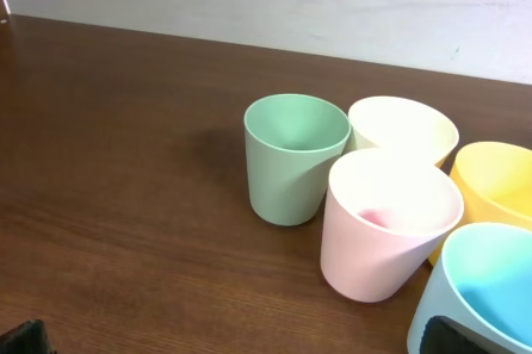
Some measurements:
With the origin at the green cup @ [296, 124] and x increasing to the left in the image, is the round blue plastic cup @ [514, 286]'s x coordinate negative or positive? Return JSON.
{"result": "negative"}
If the photo is cropped starting at the lower edge, would the green cup @ [296, 124] be removed before the round blue plastic cup @ [514, 286]? Return JSON.
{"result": "no"}
For someone being photographed and looking back at this camera, is the round blue plastic cup @ [514, 286] on their left or right? Return JSON.
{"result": "left"}
Suppose I flip the picture like a mirror. Where does the green cup @ [296, 124] land relative to the soft pink plastic cup @ [395, 205]: left or right? Return JSON.
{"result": "right"}
From the wrist camera's view, if the gripper slides right, is it moving away from or toward the soft pink plastic cup @ [395, 205]? Return JSON.
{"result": "toward"}
Taking the top-left corner as the origin, which would have the minimum y pixel coordinate, the green cup @ [296, 124] or the round blue plastic cup @ [514, 286]? Return JSON.
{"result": "the green cup"}
